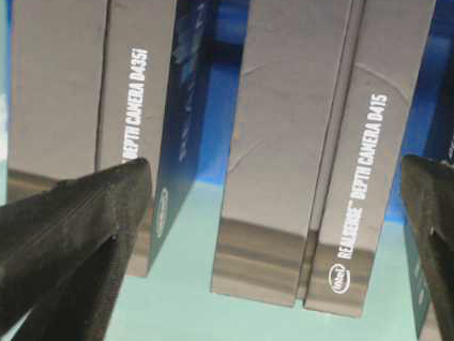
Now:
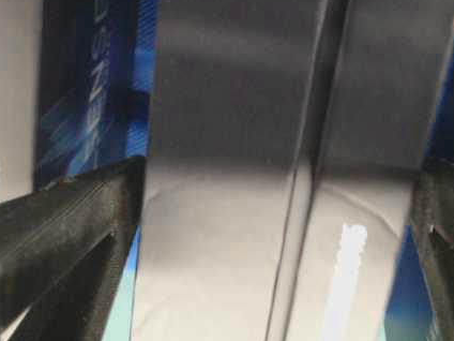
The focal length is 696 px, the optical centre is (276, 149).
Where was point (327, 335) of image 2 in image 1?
[359, 176]
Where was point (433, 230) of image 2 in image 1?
on the gripper
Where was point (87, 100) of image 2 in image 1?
[194, 27]
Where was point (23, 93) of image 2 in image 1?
[167, 4]
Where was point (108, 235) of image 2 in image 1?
on the gripper
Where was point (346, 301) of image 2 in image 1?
[373, 150]
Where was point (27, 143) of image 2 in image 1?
[167, 37]
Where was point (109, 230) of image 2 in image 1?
on the gripper
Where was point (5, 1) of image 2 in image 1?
out of view
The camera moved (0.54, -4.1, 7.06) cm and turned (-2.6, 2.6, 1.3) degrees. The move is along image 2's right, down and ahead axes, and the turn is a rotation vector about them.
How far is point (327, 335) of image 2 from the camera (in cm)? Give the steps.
In image 1: (359, 176)
Lens distortion: small
With the camera's turn undone = (359, 176) rotated by (2.6, -2.6, -1.3) degrees = (327, 143)
Parallax in y = 143 - 335 = -192 px
Pixels from centre = 143 - 149 = -6 px
Depth = (focal length · move down - pixels from centre · move ahead) / parallax = (696 · (-4.1) - (-6) · 7.06) / (-192) = (-2853.6 - (-42.36)) / (-192) = -2811.24 / (-192) = 14.6 cm
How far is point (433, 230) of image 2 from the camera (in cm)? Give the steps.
In image 1: it moves with the camera, so can't triangulate
Depth ≈ 14.0 cm
